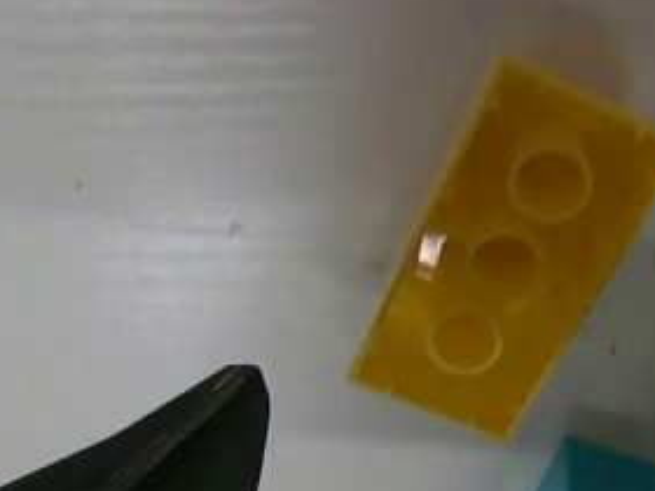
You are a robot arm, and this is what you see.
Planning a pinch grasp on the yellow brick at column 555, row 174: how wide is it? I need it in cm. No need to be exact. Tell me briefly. Something like 3 cm.
